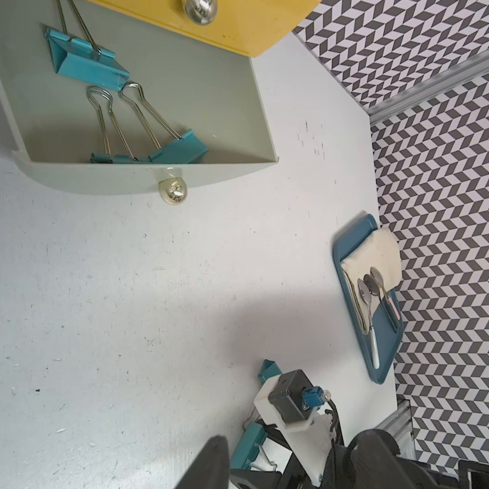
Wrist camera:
Given the gripper's current pointing direction, how far ahead of the fingertips is the teal binder clip at <84, 61>? A rough figure will do. Tell me briefly. Answer: 229mm or so.
Is the teal binder clip at <84, 61> positioned to the left or right of the gripper in this frame? Tell me briefly. Answer: Left, I think.
Vertical misalignment, gripper frame, to the teal binder clip at <84, 61>: how much and which way? A rough figure will do. Tell me briefly. Answer: 114mm up relative to the gripper axis.
